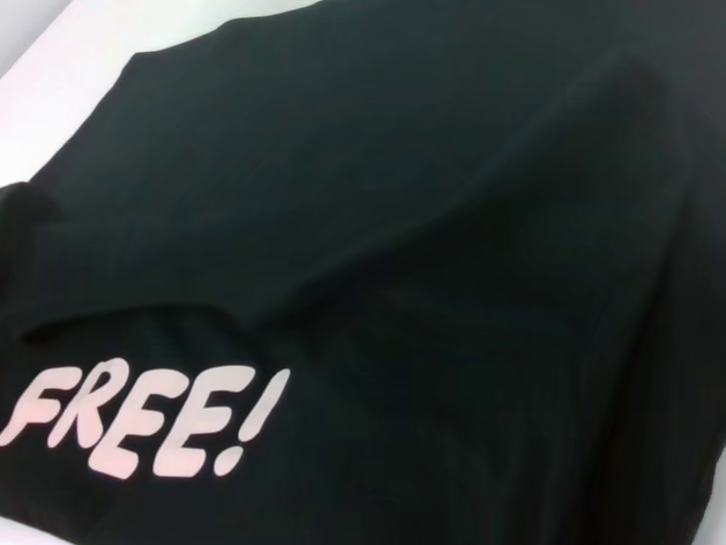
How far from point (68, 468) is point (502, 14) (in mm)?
345

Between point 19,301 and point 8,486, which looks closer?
point 8,486

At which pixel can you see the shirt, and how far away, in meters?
(432, 225), 0.322 meters

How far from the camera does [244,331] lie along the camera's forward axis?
0.338m

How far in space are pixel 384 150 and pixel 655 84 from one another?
13.9cm

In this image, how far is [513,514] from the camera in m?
0.223

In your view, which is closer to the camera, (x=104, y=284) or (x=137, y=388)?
(x=137, y=388)

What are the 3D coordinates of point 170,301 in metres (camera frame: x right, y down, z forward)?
(-0.105, 0.016, 0.382)

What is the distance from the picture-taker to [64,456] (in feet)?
1.115

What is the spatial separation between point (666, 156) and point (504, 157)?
7.2cm

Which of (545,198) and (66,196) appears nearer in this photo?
(545,198)

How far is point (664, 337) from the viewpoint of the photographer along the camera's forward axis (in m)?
0.240

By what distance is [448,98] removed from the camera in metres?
0.392

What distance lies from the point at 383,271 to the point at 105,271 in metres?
0.201

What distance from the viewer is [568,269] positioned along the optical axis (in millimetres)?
275

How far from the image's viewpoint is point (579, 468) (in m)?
0.223

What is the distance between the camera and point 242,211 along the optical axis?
16.14 inches

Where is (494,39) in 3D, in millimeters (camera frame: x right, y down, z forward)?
(77, -136, 410)
